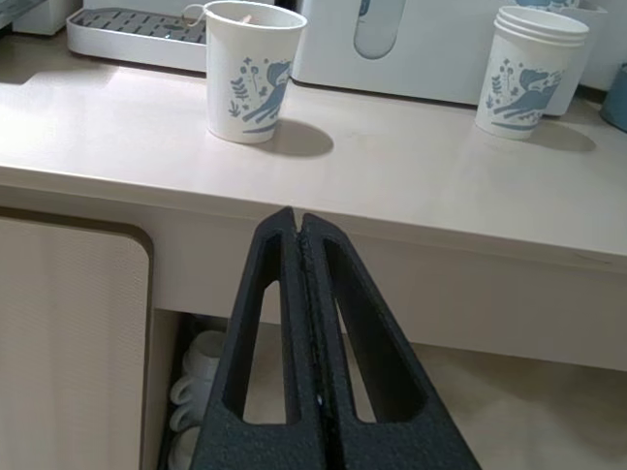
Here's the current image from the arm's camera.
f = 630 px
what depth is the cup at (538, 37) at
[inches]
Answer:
approx. 20.3 in
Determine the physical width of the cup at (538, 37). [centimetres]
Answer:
approx. 6.2 cm
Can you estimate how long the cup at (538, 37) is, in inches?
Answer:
approx. 4.4 in
